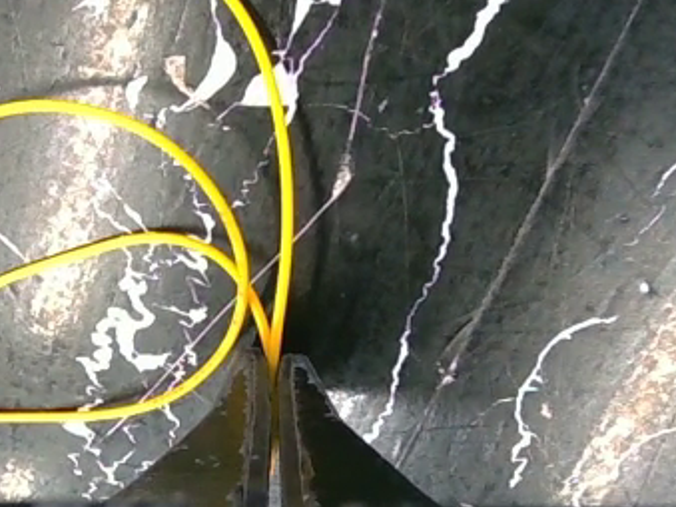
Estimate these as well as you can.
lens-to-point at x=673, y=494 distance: 0.153 m.
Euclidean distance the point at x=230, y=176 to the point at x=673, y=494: 0.104 m.
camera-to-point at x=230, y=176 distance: 0.139 m.
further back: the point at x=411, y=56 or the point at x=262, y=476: The point at x=411, y=56.
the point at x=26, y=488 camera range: 0.167 m.
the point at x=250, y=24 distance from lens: 0.129 m.
